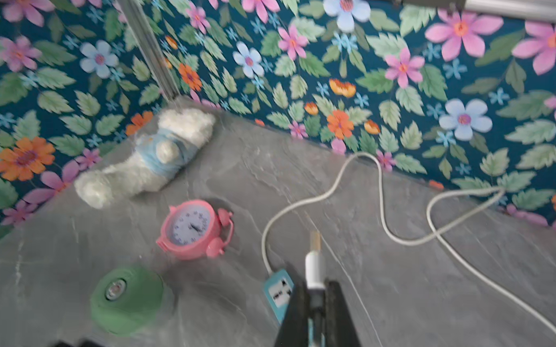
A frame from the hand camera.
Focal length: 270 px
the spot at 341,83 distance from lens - 21 inches
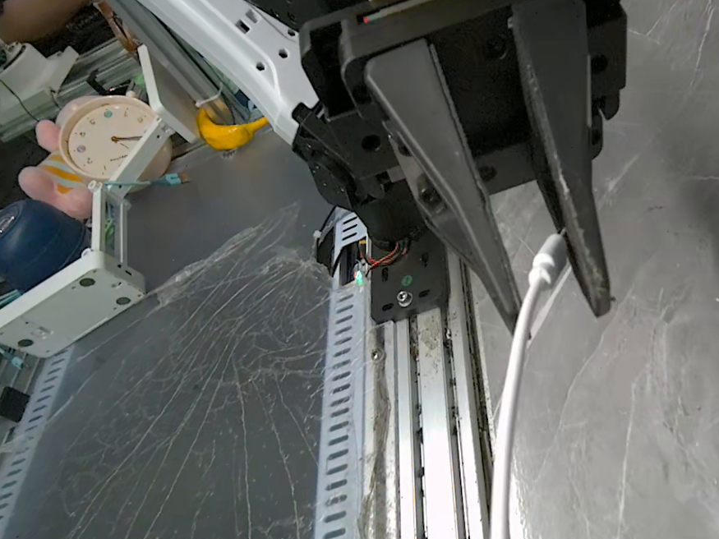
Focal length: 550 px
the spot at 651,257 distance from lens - 15 inches
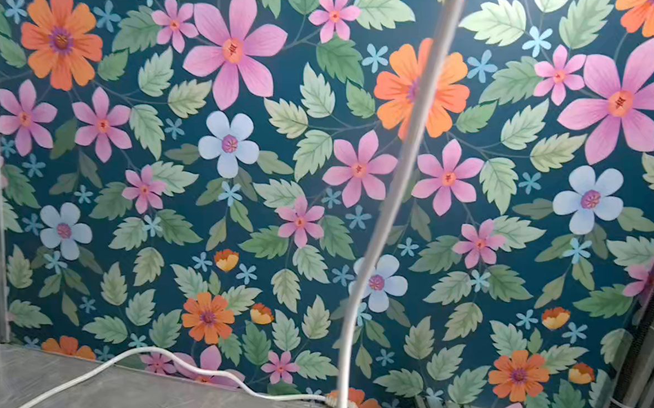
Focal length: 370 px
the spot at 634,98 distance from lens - 22 inches
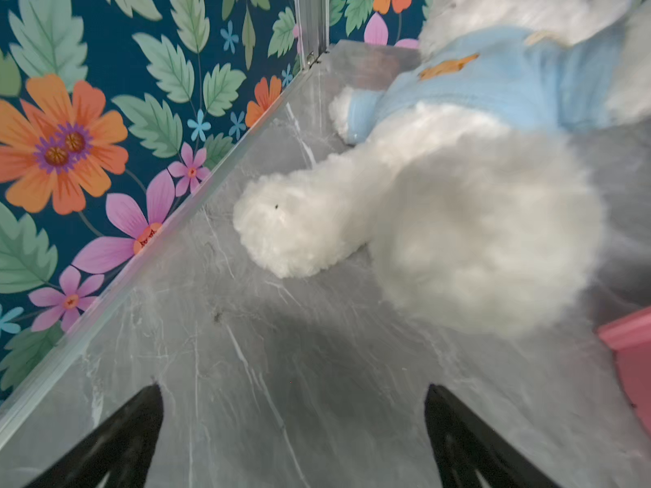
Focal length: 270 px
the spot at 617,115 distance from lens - 6 inches
